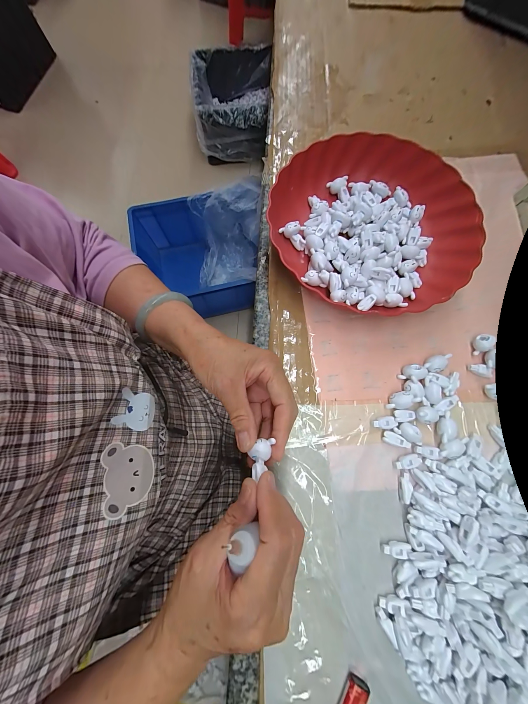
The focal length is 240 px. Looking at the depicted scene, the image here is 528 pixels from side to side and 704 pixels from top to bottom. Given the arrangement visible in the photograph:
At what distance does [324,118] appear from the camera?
1.248ft

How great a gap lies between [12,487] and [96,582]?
9.5 cm

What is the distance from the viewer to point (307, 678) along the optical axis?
21.3cm

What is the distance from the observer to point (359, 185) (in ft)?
1.09

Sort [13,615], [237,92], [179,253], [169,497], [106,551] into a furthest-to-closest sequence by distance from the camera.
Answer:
[237,92] > [179,253] > [169,497] > [106,551] > [13,615]

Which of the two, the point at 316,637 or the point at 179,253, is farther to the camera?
the point at 179,253

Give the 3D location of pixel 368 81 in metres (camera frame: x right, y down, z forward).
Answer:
(0.182, -0.472, 0.416)

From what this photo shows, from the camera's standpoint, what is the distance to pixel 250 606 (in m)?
0.13

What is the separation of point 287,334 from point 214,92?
2037mm

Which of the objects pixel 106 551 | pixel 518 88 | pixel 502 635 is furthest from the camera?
pixel 518 88

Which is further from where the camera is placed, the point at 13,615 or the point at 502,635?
the point at 502,635

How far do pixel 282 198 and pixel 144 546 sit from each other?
1.513ft

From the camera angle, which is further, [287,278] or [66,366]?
[287,278]

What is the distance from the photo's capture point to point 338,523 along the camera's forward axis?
0.794ft

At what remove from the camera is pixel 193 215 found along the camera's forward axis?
1.01 metres

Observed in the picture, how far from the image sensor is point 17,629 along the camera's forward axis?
0.13 m

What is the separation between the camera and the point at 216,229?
3.530ft

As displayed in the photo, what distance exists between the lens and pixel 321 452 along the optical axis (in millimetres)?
258

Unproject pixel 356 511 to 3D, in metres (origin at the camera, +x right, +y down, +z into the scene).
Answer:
(0.095, 0.165, 0.246)

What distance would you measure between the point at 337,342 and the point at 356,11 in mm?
715

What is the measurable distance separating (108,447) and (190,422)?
0.16m

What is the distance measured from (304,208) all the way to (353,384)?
250 millimetres

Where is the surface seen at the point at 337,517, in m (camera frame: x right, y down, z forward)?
(0.075, 0.169, 0.243)
